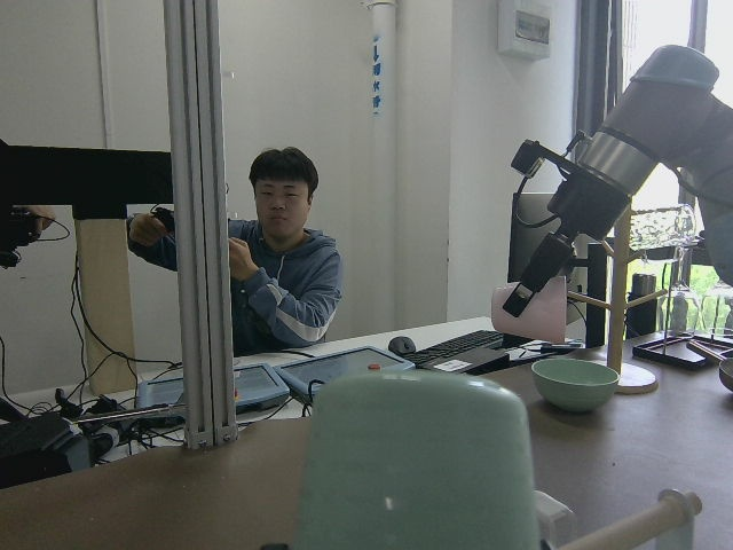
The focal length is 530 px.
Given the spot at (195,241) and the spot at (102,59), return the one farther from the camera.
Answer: the spot at (102,59)
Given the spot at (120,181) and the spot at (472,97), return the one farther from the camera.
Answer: the spot at (472,97)
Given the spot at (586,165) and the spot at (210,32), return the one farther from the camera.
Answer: the spot at (210,32)
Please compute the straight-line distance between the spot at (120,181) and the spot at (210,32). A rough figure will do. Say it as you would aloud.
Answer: six hundred fifteen millimetres
